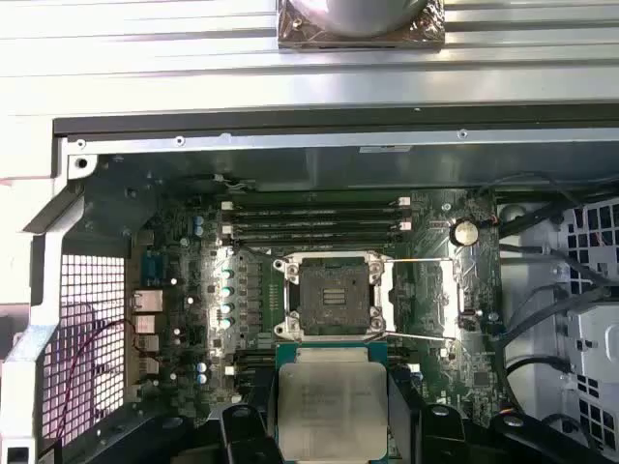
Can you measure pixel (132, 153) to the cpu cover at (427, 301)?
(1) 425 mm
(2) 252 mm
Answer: (2) 252 mm
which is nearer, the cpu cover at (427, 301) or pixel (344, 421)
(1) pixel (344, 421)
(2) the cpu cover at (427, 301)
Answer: (1) pixel (344, 421)
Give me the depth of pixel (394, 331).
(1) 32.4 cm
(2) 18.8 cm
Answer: (1) 32.4 cm
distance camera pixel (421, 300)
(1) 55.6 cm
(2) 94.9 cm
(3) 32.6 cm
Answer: (3) 32.6 cm
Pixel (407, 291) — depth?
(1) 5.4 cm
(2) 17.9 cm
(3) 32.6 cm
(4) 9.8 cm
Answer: (3) 32.6 cm
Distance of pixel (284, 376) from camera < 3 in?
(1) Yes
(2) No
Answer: (2) No
